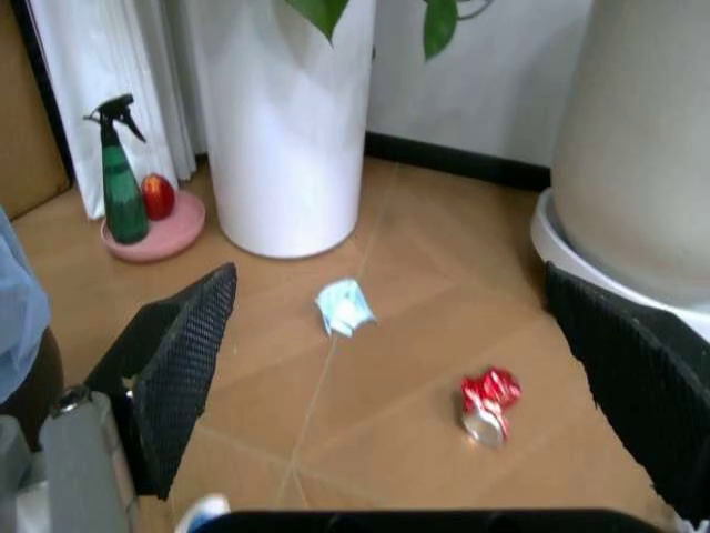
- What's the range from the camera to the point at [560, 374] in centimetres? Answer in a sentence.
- The depth is 61.1 centimetres.
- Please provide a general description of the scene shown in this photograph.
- The photograph shows a brown tiled floor on which a crumpled red can and a small, light blue crumpled item are lying between two dark gripper fingers. Behind them stand a white cylindrical planter and a large pale container, with green leaves hanging from above. To the left, a green spray bottle and a red fruit rest on a pink dish beside a white curtain.
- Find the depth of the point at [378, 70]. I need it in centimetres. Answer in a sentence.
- That's 106.7 centimetres.
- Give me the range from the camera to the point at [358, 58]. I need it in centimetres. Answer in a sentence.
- That's 67.2 centimetres.
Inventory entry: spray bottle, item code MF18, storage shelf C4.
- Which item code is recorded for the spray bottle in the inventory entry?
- The recorded item code is MF18.
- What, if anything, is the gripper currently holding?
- The gripper is not holding anything.
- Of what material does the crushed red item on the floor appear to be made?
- It appears to be made of thin metal.
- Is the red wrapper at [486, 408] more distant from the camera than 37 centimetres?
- Yes.
